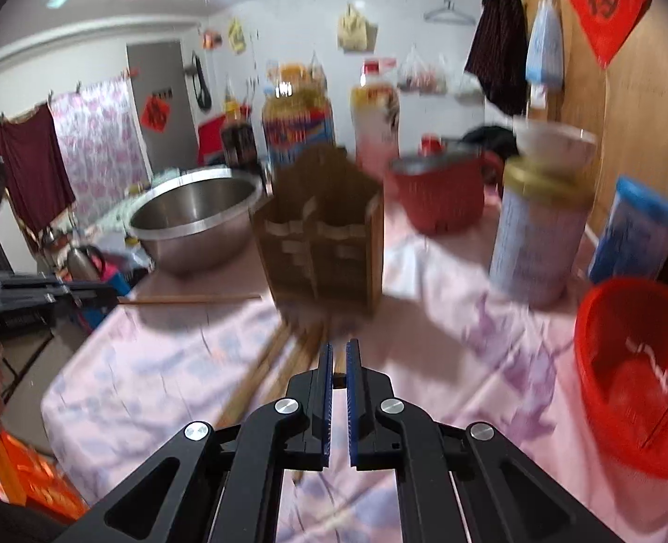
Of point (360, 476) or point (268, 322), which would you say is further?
point (268, 322)

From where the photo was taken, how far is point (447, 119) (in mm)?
2106

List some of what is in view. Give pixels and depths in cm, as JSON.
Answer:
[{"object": "red pot", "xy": [439, 197], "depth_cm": 42.7}]

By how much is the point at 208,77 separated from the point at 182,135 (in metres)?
0.721

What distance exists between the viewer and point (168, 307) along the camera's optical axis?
0.408 metres

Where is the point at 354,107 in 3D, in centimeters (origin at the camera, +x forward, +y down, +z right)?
(52.2, -33.6, 3.9)

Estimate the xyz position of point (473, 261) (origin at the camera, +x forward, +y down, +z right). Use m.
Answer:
(0.417, -0.017, 0.220)

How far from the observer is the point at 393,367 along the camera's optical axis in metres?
0.288

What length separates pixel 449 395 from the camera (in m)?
0.251

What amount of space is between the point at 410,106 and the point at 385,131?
2048 millimetres

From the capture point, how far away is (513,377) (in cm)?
24.9

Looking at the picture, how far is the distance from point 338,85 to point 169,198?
89.75 inches

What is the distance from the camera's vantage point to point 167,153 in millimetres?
2458

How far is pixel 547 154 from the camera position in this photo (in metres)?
0.238

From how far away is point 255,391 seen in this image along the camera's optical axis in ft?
0.923

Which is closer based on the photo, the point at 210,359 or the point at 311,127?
the point at 210,359

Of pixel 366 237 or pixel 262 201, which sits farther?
pixel 262 201

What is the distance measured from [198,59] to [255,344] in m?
3.380
